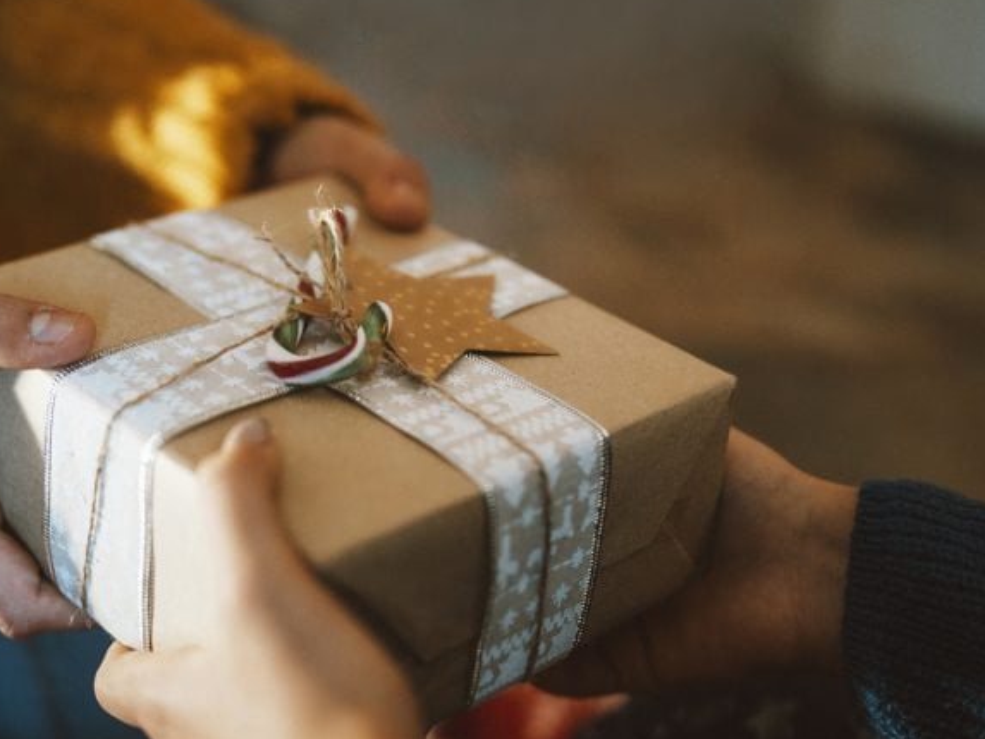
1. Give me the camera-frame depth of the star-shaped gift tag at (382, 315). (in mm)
584
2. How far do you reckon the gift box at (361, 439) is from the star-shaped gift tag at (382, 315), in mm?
51
